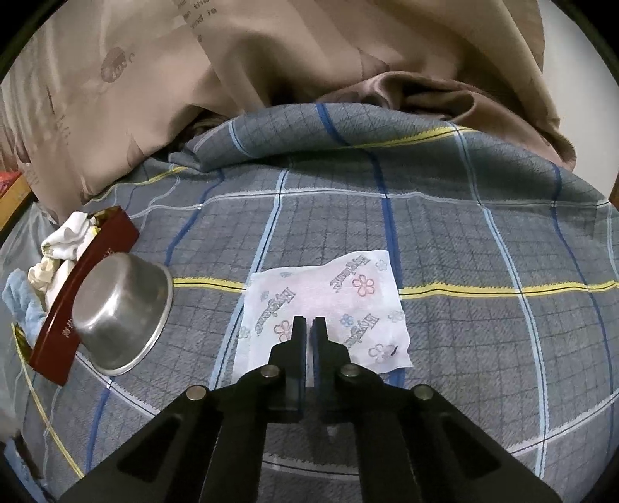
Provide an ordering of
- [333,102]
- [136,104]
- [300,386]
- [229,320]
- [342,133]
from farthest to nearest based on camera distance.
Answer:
[136,104], [333,102], [342,133], [229,320], [300,386]

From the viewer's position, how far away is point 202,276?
0.607ft

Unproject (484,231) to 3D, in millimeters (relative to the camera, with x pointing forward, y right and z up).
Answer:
(166, 154, 28)

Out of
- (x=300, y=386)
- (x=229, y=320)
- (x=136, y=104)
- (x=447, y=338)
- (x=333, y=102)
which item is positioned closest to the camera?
(x=300, y=386)

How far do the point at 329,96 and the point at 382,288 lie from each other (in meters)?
0.226

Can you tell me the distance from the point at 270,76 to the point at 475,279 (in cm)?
27.8

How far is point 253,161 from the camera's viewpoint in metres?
0.271

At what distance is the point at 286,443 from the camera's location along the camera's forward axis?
96 mm

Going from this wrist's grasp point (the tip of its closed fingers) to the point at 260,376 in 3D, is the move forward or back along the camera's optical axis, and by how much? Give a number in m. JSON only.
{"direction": "back", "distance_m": 0.053}

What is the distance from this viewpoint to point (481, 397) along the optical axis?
3.52 inches

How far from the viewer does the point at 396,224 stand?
187 millimetres

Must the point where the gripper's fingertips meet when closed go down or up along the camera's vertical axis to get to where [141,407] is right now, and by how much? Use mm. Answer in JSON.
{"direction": "down", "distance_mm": 65}

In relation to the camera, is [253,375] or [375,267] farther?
[375,267]

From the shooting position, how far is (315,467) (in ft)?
0.280

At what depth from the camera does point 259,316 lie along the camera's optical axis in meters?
0.145

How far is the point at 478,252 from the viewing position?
0.154 metres

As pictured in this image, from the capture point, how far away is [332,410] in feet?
0.212

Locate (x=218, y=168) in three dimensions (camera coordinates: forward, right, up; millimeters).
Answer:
(289, -121, 128)

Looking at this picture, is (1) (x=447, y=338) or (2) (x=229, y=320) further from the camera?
(2) (x=229, y=320)

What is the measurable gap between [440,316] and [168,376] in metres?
0.183

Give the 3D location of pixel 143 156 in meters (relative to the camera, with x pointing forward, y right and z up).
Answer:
(0.336, -0.309, 0.200)

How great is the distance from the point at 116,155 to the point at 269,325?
1.603ft

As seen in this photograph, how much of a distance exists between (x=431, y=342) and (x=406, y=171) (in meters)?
0.166

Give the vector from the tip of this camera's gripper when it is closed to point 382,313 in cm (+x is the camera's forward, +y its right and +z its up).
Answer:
(0.6, 4.3, 0.7)

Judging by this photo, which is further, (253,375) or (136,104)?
(136,104)

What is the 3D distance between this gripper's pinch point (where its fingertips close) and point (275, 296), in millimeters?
34

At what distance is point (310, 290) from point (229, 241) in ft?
0.322
